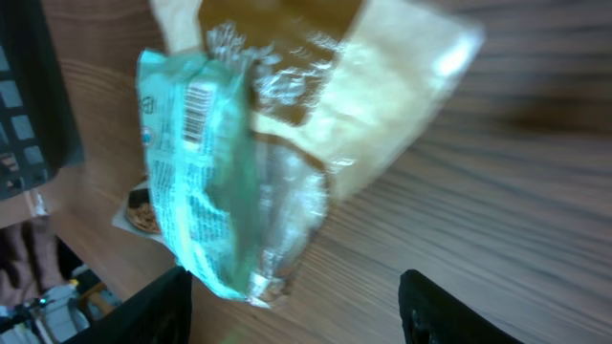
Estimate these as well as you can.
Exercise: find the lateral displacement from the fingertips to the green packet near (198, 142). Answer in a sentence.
It comes to 1.8 in left.
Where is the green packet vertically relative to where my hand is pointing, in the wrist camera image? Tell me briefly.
1.0 in up relative to the gripper axis.
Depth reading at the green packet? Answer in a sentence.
I'd say 5.4 in.
